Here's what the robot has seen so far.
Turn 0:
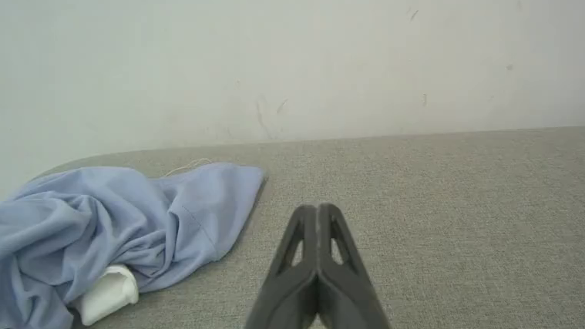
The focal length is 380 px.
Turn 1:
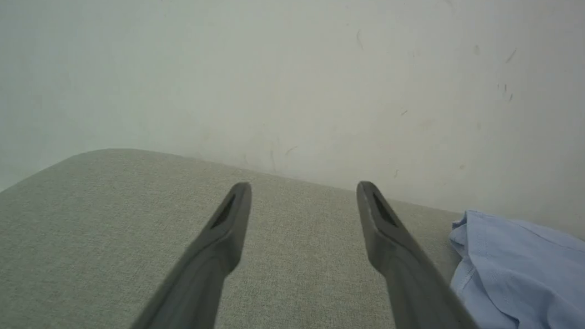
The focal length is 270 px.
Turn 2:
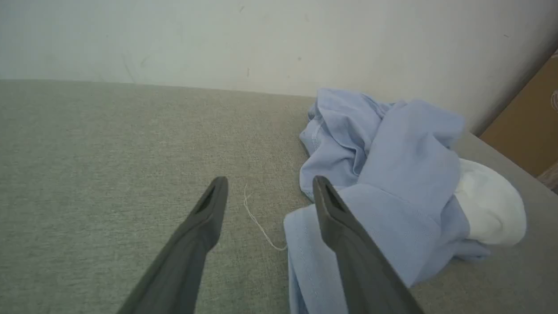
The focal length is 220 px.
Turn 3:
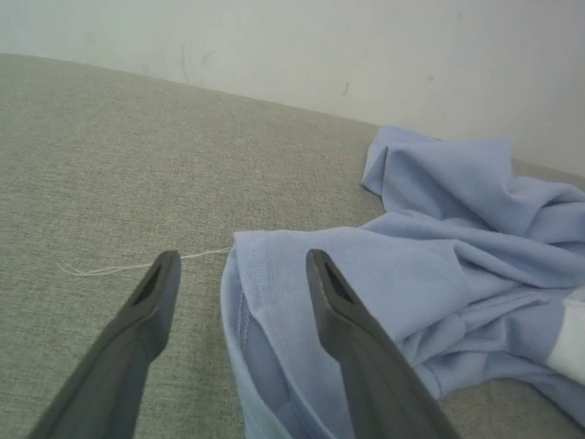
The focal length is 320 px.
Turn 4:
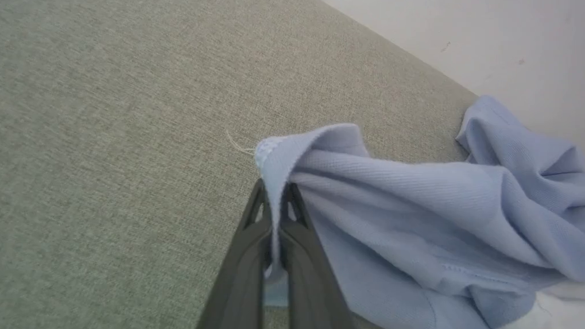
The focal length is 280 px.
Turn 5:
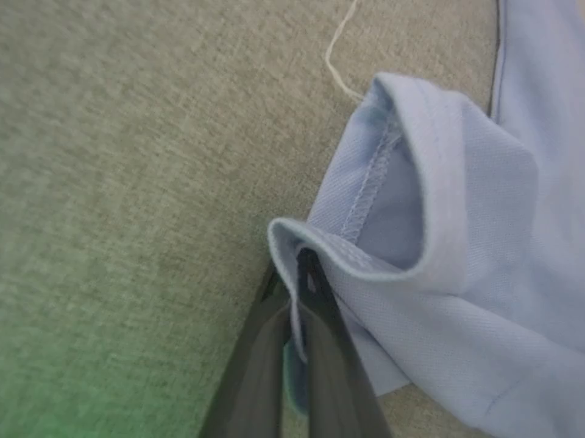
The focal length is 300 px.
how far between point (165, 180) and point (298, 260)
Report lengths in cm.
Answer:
4.1
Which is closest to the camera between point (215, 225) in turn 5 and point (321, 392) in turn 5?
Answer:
point (321, 392) in turn 5
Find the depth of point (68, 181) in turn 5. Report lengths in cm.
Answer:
6.8
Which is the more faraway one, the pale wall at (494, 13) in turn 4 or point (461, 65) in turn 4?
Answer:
point (461, 65) in turn 4
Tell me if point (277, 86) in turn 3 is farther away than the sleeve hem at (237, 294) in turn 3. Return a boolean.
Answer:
true
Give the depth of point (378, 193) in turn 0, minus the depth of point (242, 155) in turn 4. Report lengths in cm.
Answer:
19.4
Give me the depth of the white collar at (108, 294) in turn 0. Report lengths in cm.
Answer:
27.0
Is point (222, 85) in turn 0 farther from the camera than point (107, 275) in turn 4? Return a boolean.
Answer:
true
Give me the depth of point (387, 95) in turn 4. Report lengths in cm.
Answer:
25.8
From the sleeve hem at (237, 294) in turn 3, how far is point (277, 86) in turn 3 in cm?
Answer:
45.7
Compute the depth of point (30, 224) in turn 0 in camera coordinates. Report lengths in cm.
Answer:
27.0
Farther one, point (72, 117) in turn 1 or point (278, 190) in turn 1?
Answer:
point (72, 117) in turn 1
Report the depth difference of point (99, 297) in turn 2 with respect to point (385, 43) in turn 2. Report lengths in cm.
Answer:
-45.6
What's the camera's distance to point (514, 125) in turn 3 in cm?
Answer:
61.7
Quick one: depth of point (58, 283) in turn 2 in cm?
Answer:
12.8
